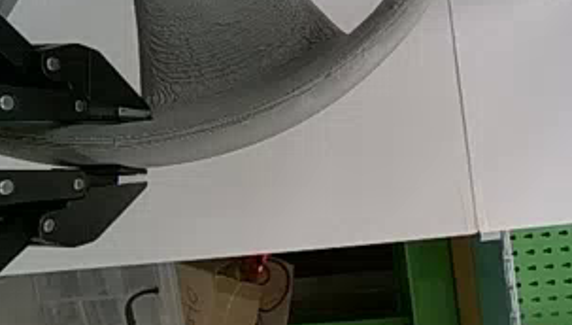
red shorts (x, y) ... Not in this picture
the gray spoked wheel at 212,29 z distance from camera (cm) ... 15.5
